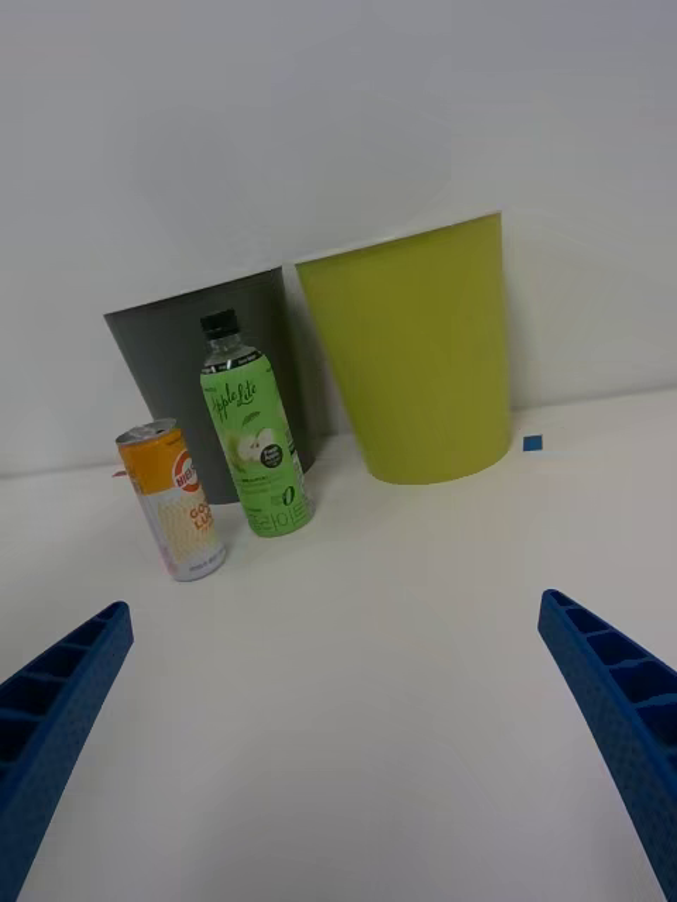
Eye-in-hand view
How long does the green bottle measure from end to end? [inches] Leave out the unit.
8.0

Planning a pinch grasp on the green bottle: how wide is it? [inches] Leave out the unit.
2.4

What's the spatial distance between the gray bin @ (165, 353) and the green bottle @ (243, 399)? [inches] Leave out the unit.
4.8

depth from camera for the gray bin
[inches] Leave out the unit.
21.0

